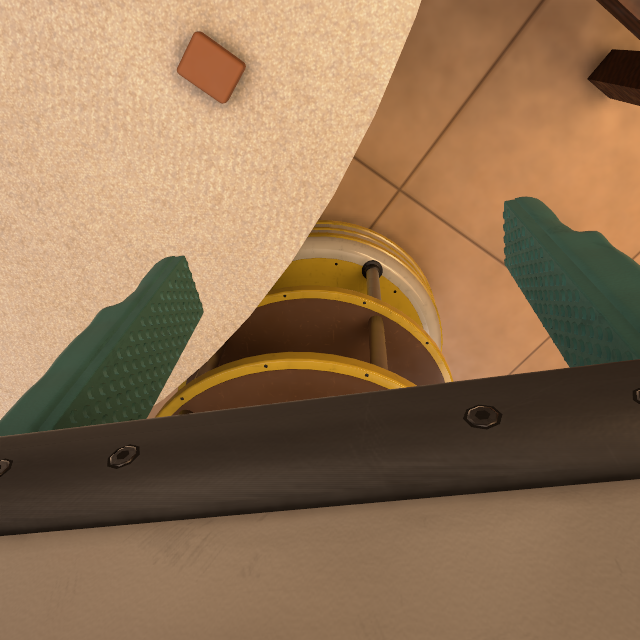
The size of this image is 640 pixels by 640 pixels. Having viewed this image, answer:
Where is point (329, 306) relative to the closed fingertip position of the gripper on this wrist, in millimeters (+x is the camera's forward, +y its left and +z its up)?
(770, -9, 4)

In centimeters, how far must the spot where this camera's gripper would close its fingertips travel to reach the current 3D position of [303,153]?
35.2

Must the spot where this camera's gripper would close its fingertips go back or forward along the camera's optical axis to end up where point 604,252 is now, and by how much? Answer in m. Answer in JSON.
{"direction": "back", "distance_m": 0.061}

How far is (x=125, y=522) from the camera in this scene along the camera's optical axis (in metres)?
0.066

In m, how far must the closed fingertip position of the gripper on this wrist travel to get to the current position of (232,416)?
0.114

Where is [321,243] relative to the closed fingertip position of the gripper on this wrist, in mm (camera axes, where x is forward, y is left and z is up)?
(978, 5, 150)

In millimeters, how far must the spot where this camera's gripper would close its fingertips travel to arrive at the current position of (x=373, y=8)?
359

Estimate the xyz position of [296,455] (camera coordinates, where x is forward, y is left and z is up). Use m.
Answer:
(0.068, 0.003, -0.018)

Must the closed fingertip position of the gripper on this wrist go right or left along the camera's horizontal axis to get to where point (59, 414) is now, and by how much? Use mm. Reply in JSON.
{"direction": "left", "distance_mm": 63}

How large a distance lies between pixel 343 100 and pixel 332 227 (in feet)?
2.440

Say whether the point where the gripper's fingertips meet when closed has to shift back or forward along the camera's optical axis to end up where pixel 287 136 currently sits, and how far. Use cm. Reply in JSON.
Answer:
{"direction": "forward", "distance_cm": 31.5}

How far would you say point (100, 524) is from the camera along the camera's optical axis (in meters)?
0.066

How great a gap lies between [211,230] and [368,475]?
1.689ft

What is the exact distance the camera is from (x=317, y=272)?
1186 mm

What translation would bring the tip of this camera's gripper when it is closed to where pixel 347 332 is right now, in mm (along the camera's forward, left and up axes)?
(794, -44, -45)

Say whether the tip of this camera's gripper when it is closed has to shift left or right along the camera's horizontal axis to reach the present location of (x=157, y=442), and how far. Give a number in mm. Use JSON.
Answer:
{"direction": "left", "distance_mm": 32}

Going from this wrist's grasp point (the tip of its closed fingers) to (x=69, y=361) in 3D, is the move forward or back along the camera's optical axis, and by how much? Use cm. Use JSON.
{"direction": "back", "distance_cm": 5.6}

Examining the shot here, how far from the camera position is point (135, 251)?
0.567 m

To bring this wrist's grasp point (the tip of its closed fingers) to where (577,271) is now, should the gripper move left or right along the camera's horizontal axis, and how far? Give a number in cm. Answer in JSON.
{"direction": "right", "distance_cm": 5.1}

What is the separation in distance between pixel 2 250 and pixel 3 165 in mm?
97
